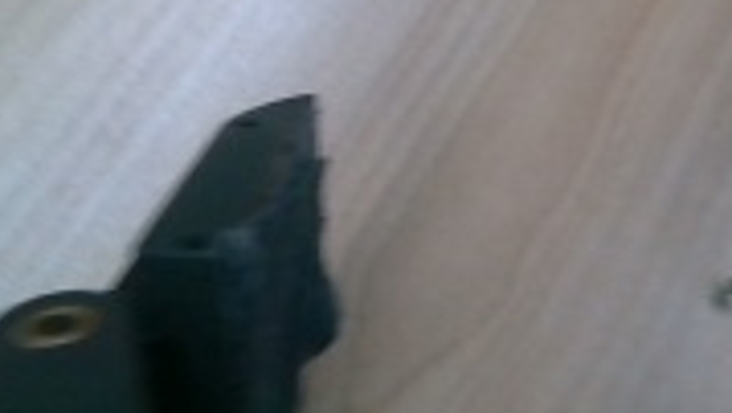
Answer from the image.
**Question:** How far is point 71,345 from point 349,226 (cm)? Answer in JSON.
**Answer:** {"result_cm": 8.2}

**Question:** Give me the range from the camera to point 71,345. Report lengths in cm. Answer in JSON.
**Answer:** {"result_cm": 7.0}

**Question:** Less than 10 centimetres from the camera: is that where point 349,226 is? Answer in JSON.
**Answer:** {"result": false}

